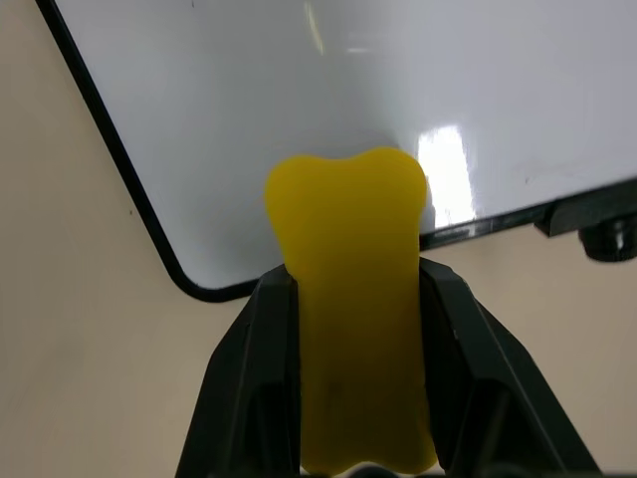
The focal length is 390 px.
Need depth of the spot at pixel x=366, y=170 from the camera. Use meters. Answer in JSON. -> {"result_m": 0.082}
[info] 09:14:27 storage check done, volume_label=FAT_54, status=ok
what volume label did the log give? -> FAT_54
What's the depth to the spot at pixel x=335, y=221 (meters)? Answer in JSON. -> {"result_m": 0.082}
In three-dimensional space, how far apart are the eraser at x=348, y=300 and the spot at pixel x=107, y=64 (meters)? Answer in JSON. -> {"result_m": 0.081}
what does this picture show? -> a gripper holding a yellow bone-shaped object near a shiny white board with a black border.
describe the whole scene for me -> a black gripper is holding a yellow, bone-shaped object in front of a glossy white board with a black edge. the board is tilted in the view against a plain beige surface, and there's a bright reflection on it. a black fitting with a rounded knob-like part sticks out at the right.
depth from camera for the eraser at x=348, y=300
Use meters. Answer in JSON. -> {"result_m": 0.082}
